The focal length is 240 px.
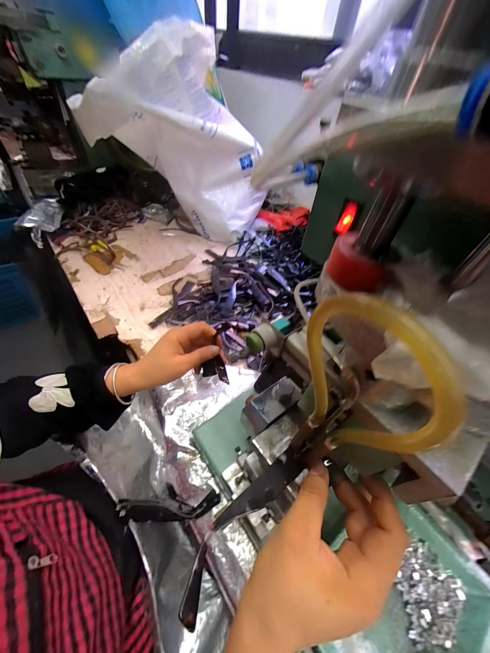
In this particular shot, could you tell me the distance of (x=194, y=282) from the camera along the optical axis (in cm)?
69.8

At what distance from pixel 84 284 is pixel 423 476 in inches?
29.76

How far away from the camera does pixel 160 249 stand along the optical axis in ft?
2.61

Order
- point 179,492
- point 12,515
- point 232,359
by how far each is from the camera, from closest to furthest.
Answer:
point 12,515, point 179,492, point 232,359

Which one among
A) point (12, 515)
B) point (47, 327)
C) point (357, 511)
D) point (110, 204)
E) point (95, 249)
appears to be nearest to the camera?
point (357, 511)

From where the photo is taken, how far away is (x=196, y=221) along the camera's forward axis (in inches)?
32.86

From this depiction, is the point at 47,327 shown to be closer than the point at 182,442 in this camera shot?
No

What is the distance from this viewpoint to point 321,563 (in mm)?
162

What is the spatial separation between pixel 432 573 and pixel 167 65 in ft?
3.15

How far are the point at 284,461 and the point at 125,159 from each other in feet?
3.79

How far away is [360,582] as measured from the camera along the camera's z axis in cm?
15.2

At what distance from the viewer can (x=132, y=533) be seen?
337 mm

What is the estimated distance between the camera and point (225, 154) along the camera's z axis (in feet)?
2.22

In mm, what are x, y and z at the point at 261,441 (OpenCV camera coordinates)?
(16, 117, 246)

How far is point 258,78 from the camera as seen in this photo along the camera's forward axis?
963 mm

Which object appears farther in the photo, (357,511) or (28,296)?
(28,296)

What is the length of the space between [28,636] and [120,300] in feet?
1.83

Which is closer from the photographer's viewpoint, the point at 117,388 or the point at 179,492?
the point at 117,388

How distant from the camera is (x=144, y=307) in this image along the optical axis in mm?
616

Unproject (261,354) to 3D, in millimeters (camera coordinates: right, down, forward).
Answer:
(36, 62, 527)

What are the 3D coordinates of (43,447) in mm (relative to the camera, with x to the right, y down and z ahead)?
(-431, 258, 516)

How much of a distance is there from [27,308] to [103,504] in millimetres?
1598

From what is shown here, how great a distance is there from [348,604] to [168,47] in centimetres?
84.9
